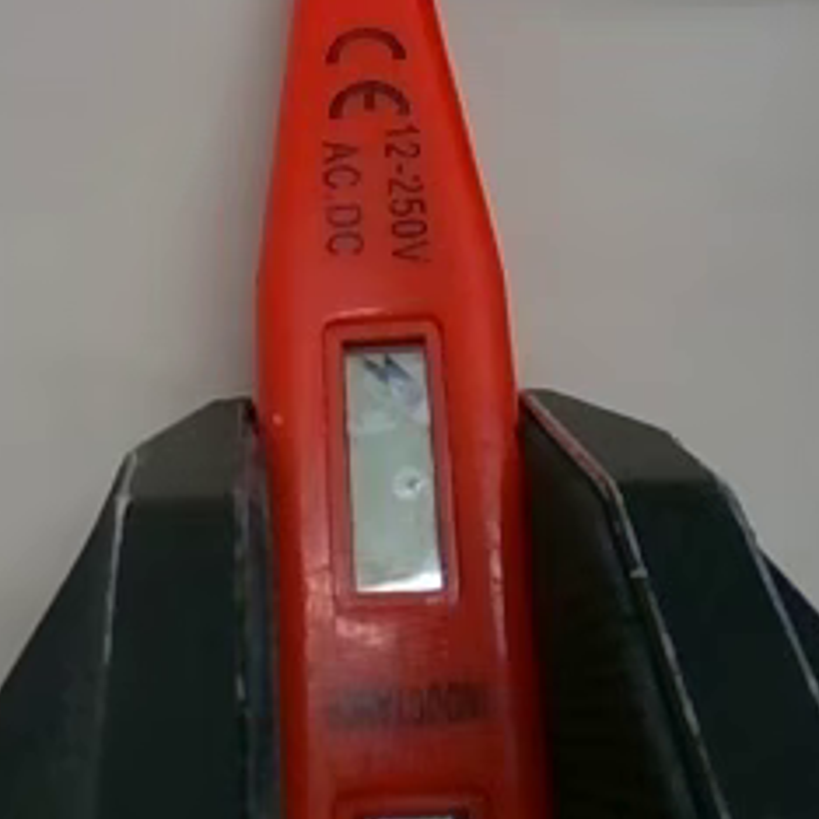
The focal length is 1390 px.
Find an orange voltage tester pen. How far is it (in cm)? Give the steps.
Position in the image: (383, 274)
Edges: (257, 449), (519, 438)
Span in the image = √((519 - 257)² + (449 - 438)²) = 262 px
Real span ≈ 1.7 cm
Depth = focal length × real span / span in the image = 1390 × 1.7 / 262 = 9.0 cm
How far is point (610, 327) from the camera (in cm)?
10.7
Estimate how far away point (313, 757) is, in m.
0.081
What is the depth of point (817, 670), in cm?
6.5
